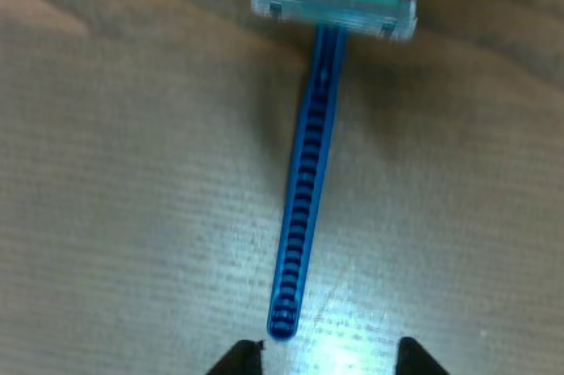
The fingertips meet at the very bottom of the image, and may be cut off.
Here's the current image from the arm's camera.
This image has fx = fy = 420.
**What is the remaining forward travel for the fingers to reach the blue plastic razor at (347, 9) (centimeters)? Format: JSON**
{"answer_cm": 5.3}

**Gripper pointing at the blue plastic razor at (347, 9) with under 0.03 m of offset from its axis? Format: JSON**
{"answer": false}

